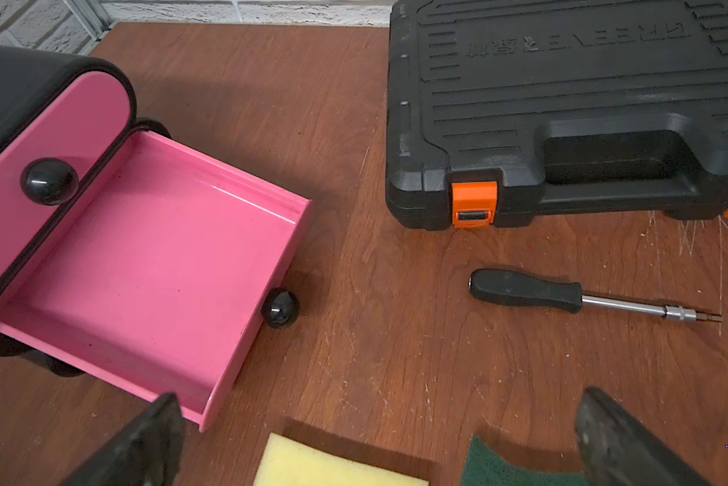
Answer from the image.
The gripper's remaining advance to be level with the screwdriver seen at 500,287 is 19.1 cm.
The black knob seen at 48,182 is positioned to the gripper's left.
The along-axis distance from the fingertips to the black knob seen at 48,182 works out to 17.0 cm.
In the photo, the screwdriver is found to the right of the gripper.
